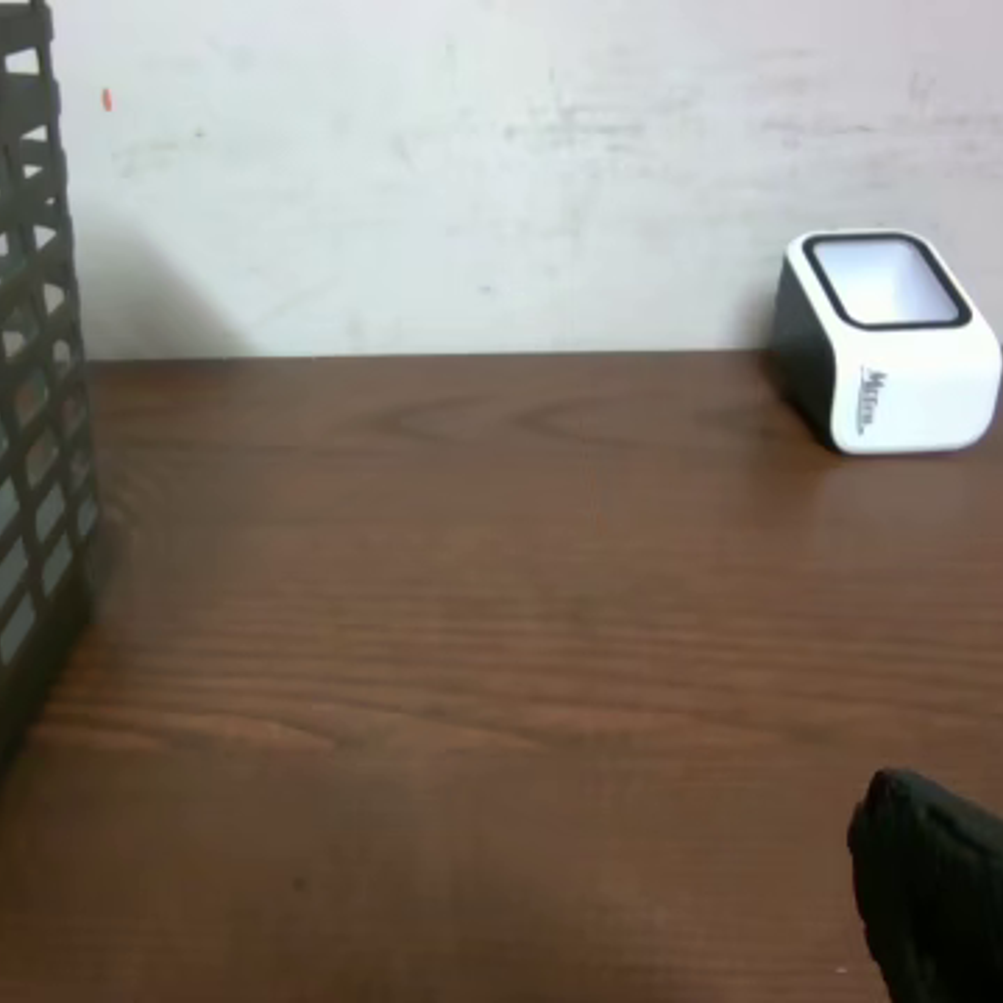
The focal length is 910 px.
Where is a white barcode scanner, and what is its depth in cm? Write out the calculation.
Location: (887, 349)
Edges: (773, 342), (996, 342)
Apparent size = 996 − 773 = 223 px
Actual size ≈ 11.7 cm
Depth = focal length × actual size ÷ apparent size = 910 × 11.7 ÷ 223 = 47.7 cm
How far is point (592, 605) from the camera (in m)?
0.39
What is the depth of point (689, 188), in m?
0.56
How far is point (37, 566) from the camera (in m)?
0.32
